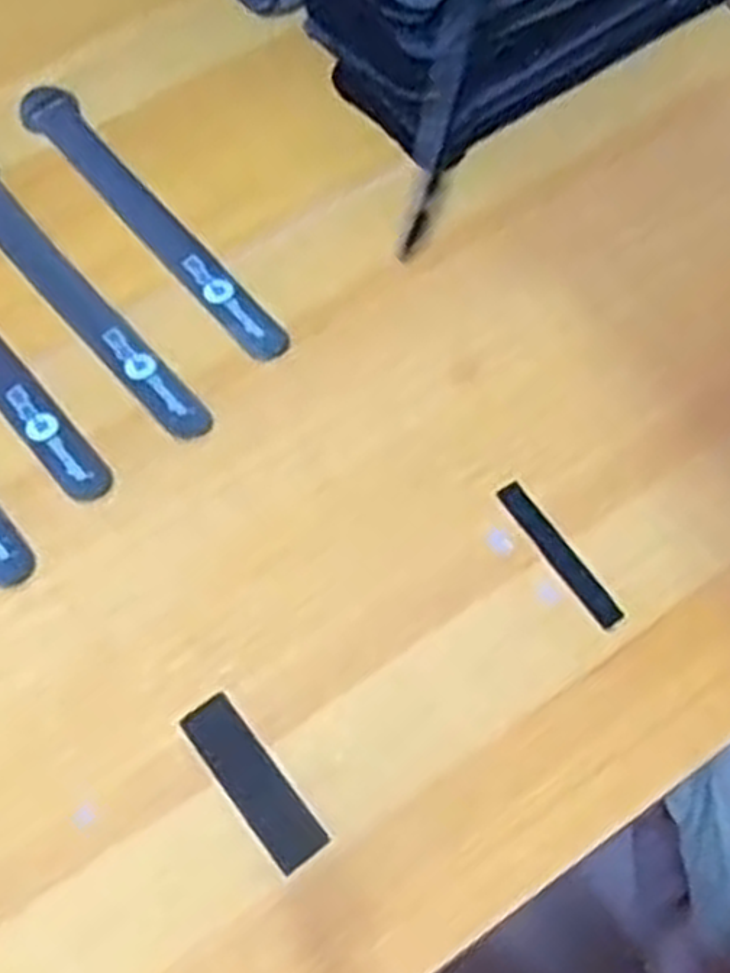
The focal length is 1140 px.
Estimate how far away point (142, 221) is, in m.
0.51
